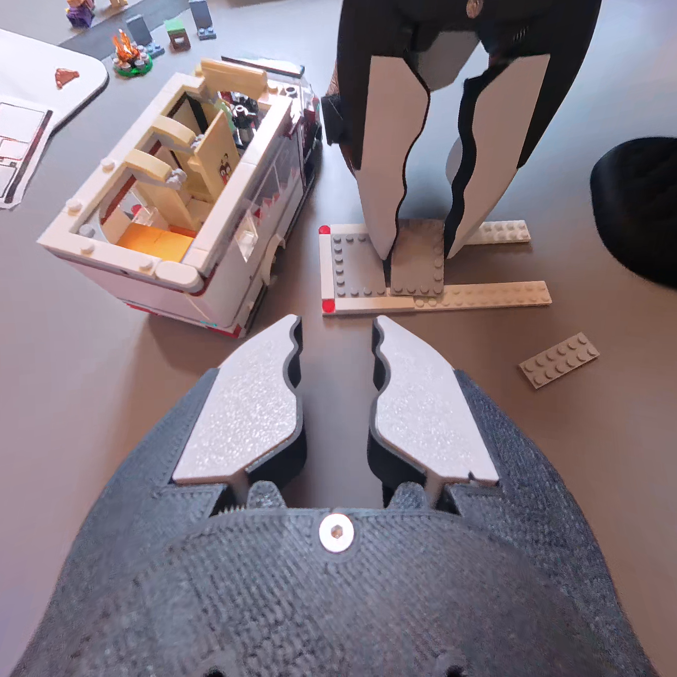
<question>How far away from the viewer does the brown table at (110,384) sit? Roughly is fine.</question>
<answer>I'd estimate 157 mm.</answer>
<question>How far away from the viewer does the printed sheet at (22,153) sit? Roughly is fine.</question>
<answer>I'd estimate 207 mm.</answer>
<question>How far away from the viewer does the roofless white toy-brick camper van at (176,205) sit? Roughly is fine.</question>
<answer>I'd estimate 142 mm.</answer>
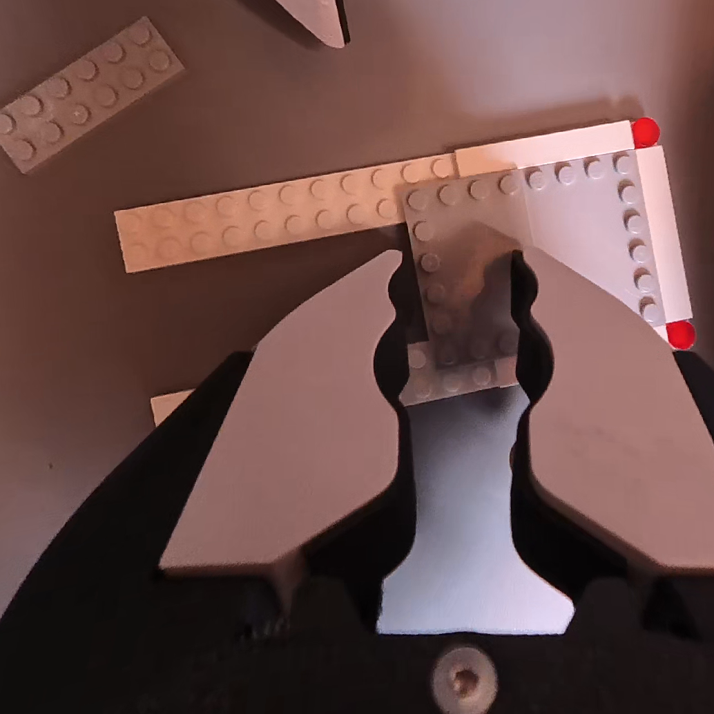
<question>How far away from the viewer does pixel (104,193) sit? Roughly is fine.</question>
<answer>I'd estimate 156 mm.</answer>
<question>How far away from the viewer does the grey plate at (576,239) sit? Roughly is fine.</question>
<answer>I'd estimate 138 mm.</answer>
<question>How far away from the viewer does pixel (472,567) sit? Roughly is fine.</question>
<answer>I'd estimate 159 mm.</answer>
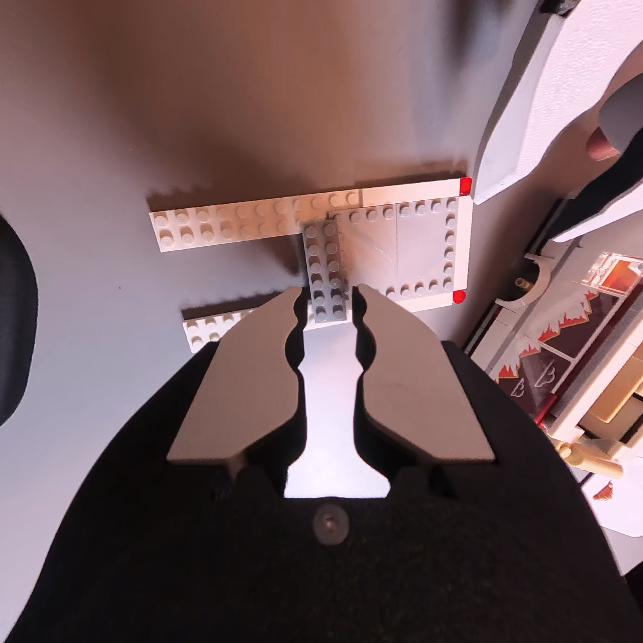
<question>How far away from the viewer does the white-edged brick panel at (424,252) sit? Roughly is fine.</question>
<answer>I'd estimate 150 mm.</answer>
<question>How far away from the viewer does pixel (157,285) sit? Roughly is fine.</question>
<answer>I'd estimate 138 mm.</answer>
<question>How far away from the viewer does pixel (333,78) sit? Roughly is fine.</question>
<answer>I'd estimate 119 mm.</answer>
